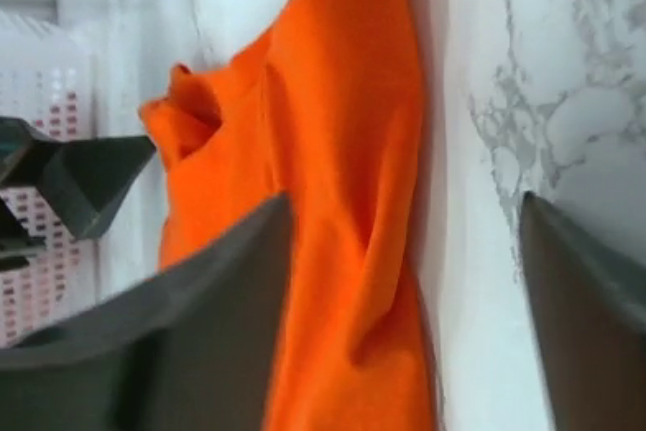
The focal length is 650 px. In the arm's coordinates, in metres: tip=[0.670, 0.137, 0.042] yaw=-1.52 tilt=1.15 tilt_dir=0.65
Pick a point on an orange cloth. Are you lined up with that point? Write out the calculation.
Orange cloth: pixel (309, 115)
Spot straight below the gripper: (486, 201)
Error right in the picture ~ -0.047 m
Error up in the picture ~ 0.022 m
Picture right, in the arm's axes = (cos(yaw), sin(yaw)) = (cos(-1.52), sin(-1.52)) = (0.051, -0.999)
Picture up, in the arm's axes = (-sin(yaw), cos(yaw)) = (0.999, 0.051)
Move = error right * picture right + error up * picture up = -0.047 * (0.051, -0.999) + 0.022 * (0.999, 0.051) = (0.020, 0.048) m
Goal = tip + move = (0.670, 0.137) + (0.020, 0.048) = (0.690, 0.185) m
Length of the move = sqrt(0.020**2 + 0.048**2) = 0.052 m
Lined up (within 0.02 m)? 0.052 >= 0.02, so no
